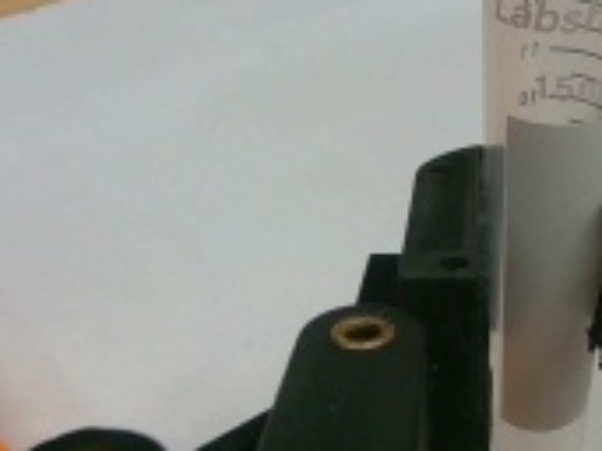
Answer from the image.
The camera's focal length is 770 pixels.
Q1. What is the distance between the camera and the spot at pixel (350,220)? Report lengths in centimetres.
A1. 28.0 centimetres

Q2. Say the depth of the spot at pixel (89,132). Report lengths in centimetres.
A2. 32.7 centimetres

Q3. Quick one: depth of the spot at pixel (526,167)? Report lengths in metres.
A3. 0.074 metres

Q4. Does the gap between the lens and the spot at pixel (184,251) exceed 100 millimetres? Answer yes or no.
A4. Yes

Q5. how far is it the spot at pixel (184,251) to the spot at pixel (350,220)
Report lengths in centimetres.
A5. 5.7 centimetres

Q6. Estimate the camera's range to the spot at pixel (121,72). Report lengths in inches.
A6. 14.0 inches

